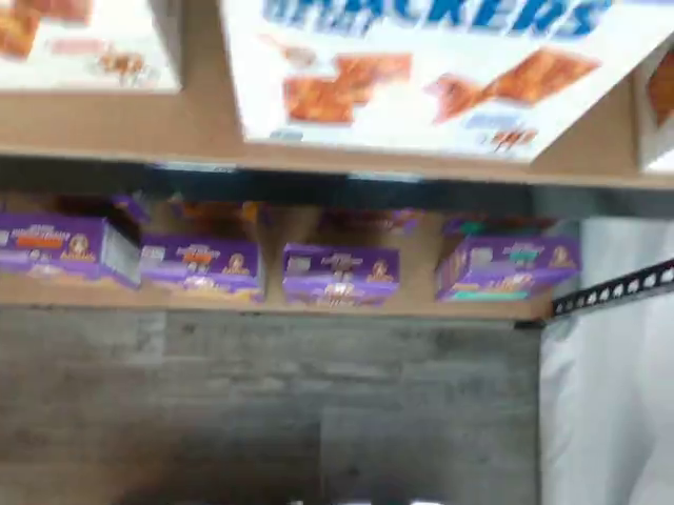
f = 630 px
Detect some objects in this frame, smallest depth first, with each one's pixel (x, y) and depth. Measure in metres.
white cracker box: [490, 79], 0.233 m
white cracker box: [77, 45], 0.265 m
purple snack box: [54, 247], 0.751 m
purple snack box: [229, 270], 0.758 m
purple snack box: [314, 275], 0.765 m
purple snack box: [480, 268], 0.781 m
purple snack box: [135, 206], 0.891 m
purple snack box: [252, 213], 0.914 m
purple snack box: [403, 221], 0.921 m
purple snack box: [478, 224], 0.933 m

